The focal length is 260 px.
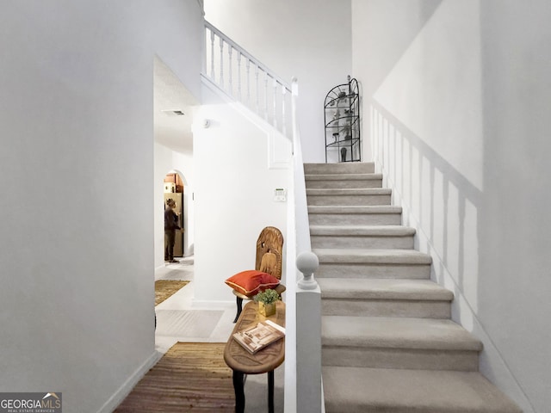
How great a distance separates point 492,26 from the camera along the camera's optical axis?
134 centimetres

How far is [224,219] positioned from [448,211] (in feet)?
8.47

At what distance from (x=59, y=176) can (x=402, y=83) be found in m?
2.73

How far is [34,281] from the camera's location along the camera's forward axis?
1179 mm

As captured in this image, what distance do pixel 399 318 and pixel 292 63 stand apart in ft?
16.2

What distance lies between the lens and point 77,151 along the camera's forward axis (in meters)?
1.44

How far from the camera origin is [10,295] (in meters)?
1.08

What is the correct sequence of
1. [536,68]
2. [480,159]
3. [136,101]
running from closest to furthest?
1. [536,68]
2. [480,159]
3. [136,101]

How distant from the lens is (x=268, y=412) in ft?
5.75

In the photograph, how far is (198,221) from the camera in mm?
3545

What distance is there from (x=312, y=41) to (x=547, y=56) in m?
4.80

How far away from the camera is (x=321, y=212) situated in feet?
7.92

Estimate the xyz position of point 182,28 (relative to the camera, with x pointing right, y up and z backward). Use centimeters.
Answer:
(-102, 196, -288)

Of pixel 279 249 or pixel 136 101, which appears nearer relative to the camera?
pixel 136 101

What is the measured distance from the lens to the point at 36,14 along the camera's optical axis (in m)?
1.21

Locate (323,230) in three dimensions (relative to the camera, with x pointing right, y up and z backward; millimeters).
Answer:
(392, -194, -2146)

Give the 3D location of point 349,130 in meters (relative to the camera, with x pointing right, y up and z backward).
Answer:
(1.32, 1.35, -4.63)

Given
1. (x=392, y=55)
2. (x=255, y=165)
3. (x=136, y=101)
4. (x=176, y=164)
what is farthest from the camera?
(x=176, y=164)

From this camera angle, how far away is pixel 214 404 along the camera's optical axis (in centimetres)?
181

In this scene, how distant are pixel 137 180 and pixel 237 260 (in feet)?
6.08

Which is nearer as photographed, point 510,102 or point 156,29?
point 510,102

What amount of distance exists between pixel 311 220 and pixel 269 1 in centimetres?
490

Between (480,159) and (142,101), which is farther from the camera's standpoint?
(142,101)
